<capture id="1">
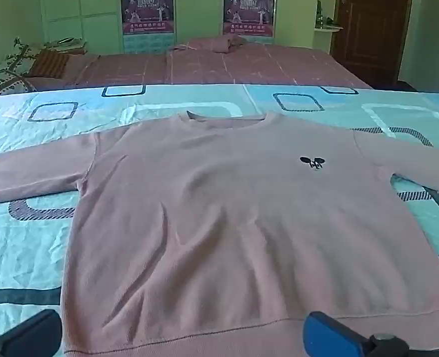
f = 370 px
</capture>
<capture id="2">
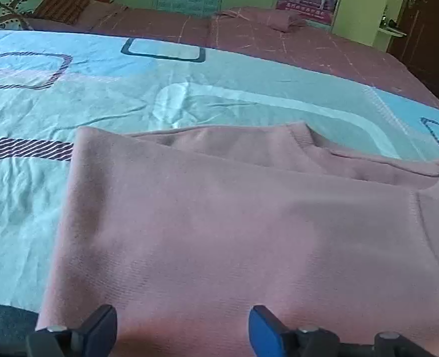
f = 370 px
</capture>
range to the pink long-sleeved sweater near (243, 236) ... 214 millimetres
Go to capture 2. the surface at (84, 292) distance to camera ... 164 millimetres
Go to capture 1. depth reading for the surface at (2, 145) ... 646 millimetres
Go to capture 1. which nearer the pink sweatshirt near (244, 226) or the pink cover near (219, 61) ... the pink sweatshirt
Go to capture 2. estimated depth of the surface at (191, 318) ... 169 millimetres
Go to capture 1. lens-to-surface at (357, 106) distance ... 880 millimetres
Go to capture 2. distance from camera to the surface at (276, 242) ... 207 millimetres
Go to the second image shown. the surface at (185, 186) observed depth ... 247 millimetres
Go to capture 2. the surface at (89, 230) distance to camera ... 199 millimetres
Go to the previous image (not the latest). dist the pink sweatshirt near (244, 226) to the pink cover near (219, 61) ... 1583 millimetres
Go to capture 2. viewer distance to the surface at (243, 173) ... 266 millimetres
